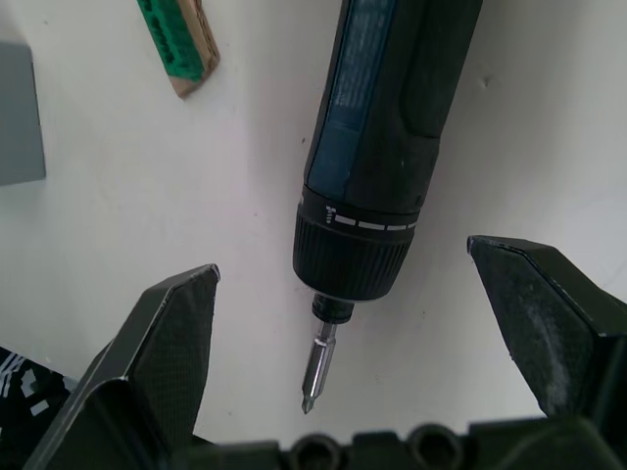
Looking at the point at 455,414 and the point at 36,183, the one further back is the point at 36,183.
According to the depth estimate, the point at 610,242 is 13.3 centimetres from the camera.
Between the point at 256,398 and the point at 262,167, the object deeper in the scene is the point at 256,398.
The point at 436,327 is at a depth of 16.2 centimetres.
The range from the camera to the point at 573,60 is 12.5 centimetres.
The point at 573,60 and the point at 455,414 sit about 14.8 centimetres from each other.
